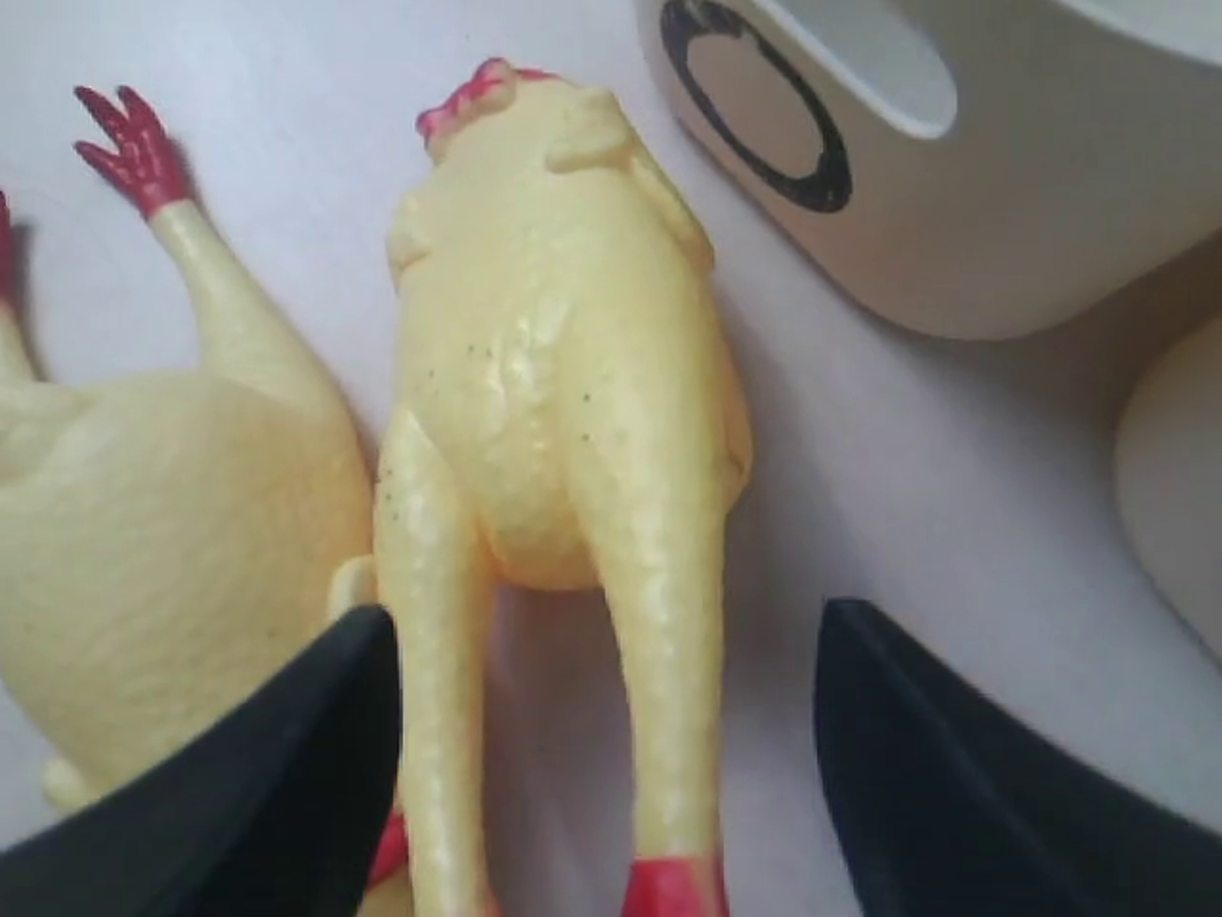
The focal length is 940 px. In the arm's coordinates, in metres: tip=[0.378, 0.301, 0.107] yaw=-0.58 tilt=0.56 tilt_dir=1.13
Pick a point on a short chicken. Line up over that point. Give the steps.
Short chicken: pixel (552, 383)
Spot straight below the gripper: (617, 659)
Error right in the picture ≈ -0.014 m
Error up in the picture ≈ 0.051 m
Picture right, in the arm's axes = (cos(yaw), sin(yaw)) = (cos(-0.58), sin(-0.58)) = (0.836, -0.548)
Picture up, in the arm's axes = (-sin(yaw), cos(yaw)) = (0.548, 0.836)
Move = error right × picture right + error up × picture up = -0.014 × (0.836, -0.548) + 0.051 × (0.548, 0.836) = (0.016, 0.050) m
New position = tip + move = (0.378, 0.301) + (0.016, 0.050) = (0.394, 0.351) m
Length of the move = √(0.016² + 0.050²) = 0.052 m
Already lined up (within 0.02 m)? 0.052 ≥ 0.02, so no
